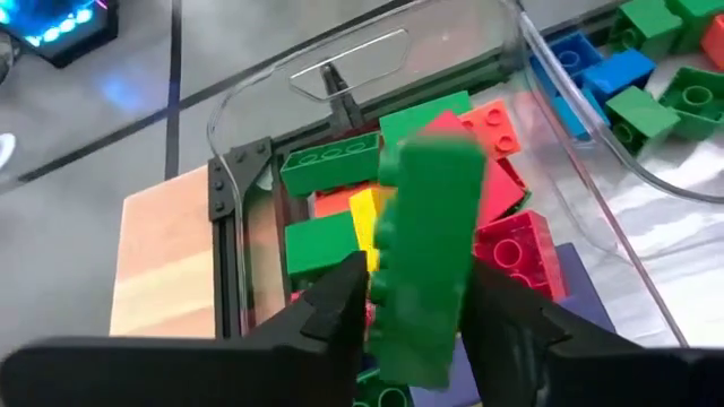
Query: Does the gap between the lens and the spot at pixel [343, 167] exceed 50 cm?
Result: no
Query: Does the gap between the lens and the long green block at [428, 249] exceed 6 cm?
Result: yes
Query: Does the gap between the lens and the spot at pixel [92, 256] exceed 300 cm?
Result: no
